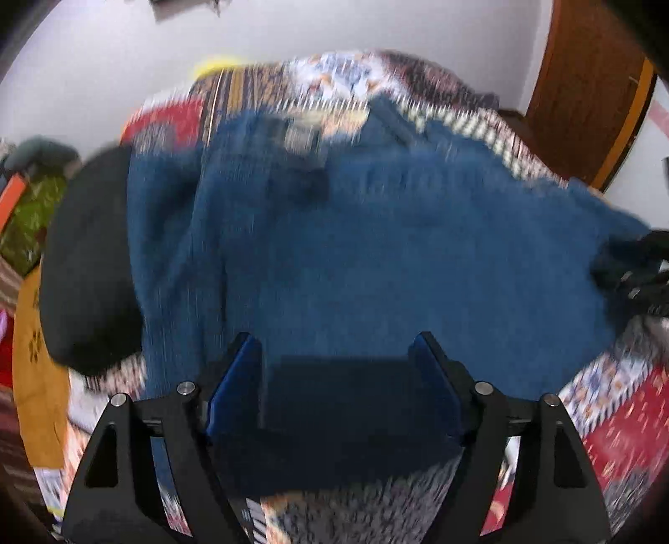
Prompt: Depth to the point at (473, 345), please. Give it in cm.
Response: 14.4 cm from the camera.

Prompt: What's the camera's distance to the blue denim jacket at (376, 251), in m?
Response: I'd estimate 0.158 m.

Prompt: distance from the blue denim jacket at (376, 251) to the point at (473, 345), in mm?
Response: Around 89 mm.

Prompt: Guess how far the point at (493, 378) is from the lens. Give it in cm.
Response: Estimated at 13.5 cm.

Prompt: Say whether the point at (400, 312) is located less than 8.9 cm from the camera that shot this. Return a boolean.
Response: False

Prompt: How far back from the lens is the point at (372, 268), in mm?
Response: Its depth is about 154 mm.

